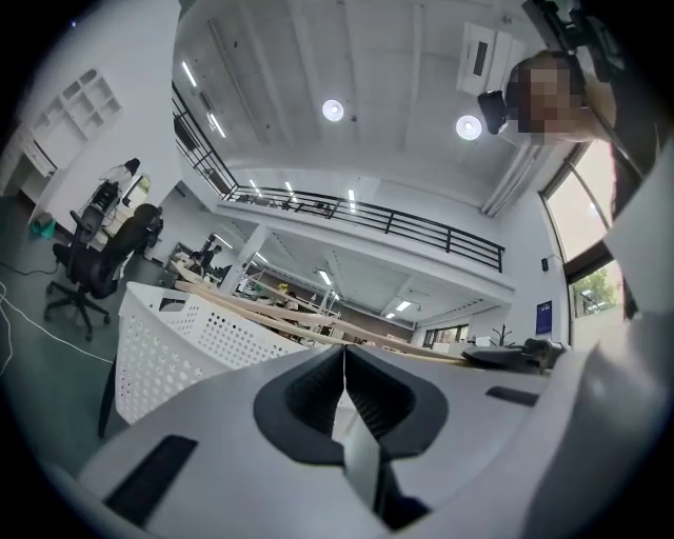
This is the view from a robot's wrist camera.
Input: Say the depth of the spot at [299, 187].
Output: The depth is 215.4in.
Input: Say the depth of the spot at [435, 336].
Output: The depth is 208.1in.
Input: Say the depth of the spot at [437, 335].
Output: The depth is 201.5in.
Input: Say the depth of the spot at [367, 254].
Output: The depth is 113.5in.
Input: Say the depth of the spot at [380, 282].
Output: The depth is 169.7in.
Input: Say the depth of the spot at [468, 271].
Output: The depth is 95.0in.
